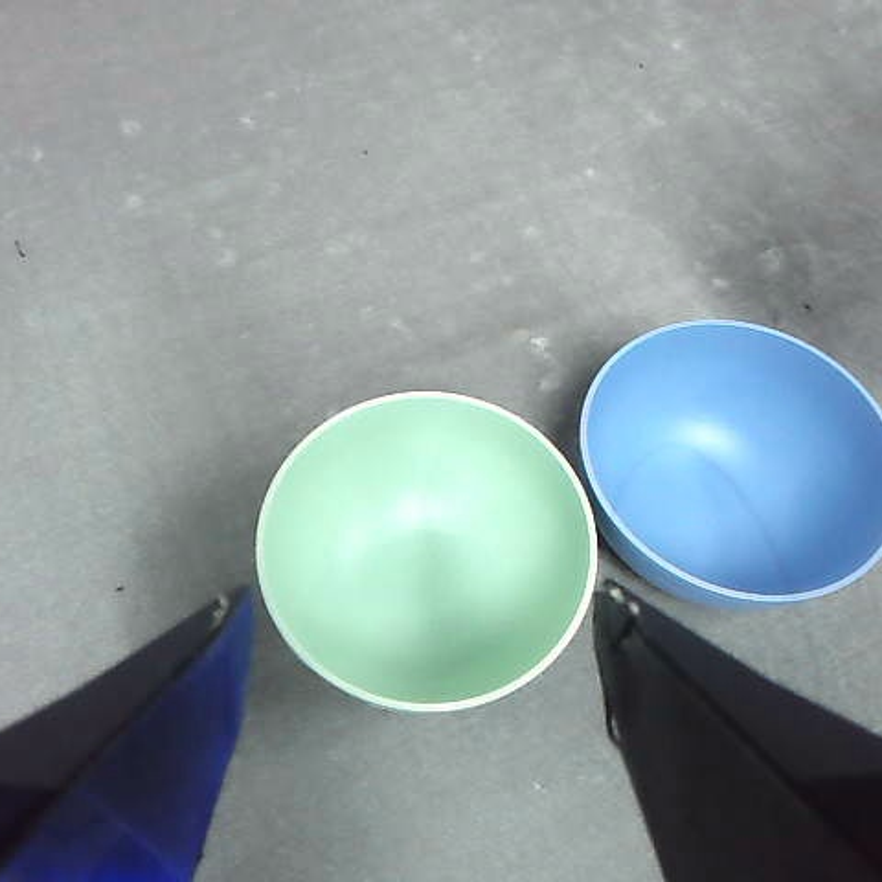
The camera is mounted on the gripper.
Which would be closer to the fingertips, the green bowl at (x=425, y=528) or the blue bowl at (x=745, y=467)?
Answer: Between the blue bowl at (x=745, y=467) and the green bowl at (x=425, y=528), the end-of-arm tool is nearest to the green bowl.
